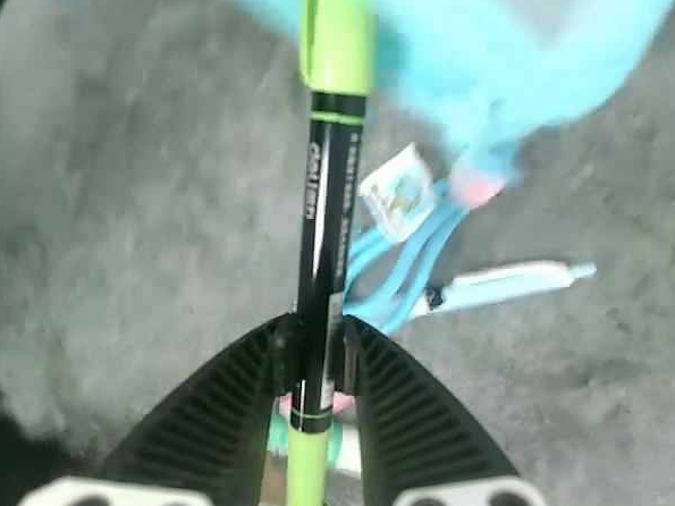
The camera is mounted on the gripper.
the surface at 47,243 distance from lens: 221 millimetres
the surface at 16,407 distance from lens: 261 millimetres
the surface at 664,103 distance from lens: 187 millimetres
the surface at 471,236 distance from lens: 212 millimetres
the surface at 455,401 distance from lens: 99 millimetres
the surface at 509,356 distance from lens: 237 millimetres
